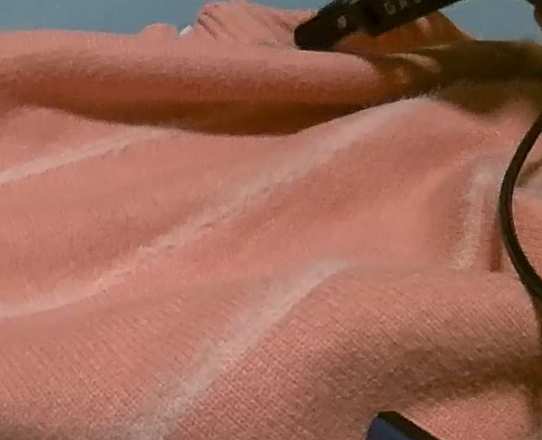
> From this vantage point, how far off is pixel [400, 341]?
roughly 14.6 centimetres
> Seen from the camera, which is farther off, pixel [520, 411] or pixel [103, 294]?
pixel [103, 294]
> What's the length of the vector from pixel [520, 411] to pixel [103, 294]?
roughly 14.1 centimetres
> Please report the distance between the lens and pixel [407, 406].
roughly 14.9 centimetres
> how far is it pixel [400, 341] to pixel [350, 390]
roughly 1.7 centimetres
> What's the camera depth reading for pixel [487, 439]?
roughly 14.4 centimetres
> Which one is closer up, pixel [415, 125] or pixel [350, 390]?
pixel [350, 390]
